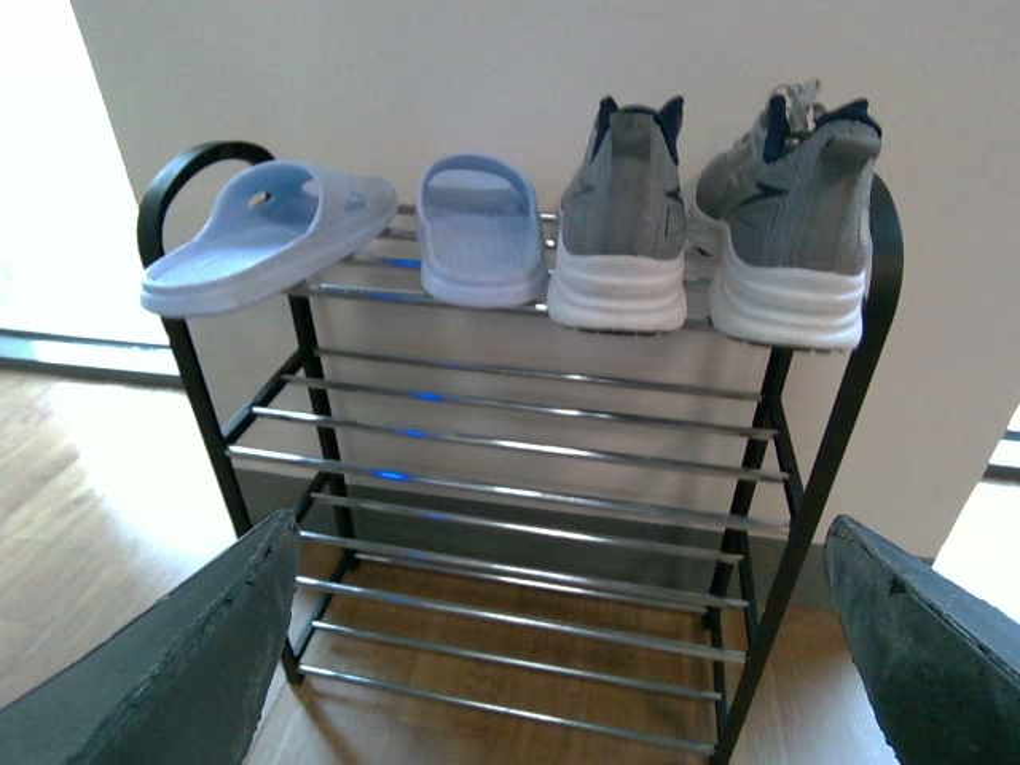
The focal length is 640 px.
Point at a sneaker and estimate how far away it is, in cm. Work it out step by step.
Location: (617, 274)
Edges: (561, 215), (684, 215)
Apparent size = 684 - 561 = 123 px
Actual size: about 6.4 cm
Distance from the camera = focal length * actual size / apparent size = 640 * 6.4 / 123 = 33.3 cm
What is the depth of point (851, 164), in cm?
26.7
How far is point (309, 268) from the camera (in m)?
0.395
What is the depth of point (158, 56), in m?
0.502
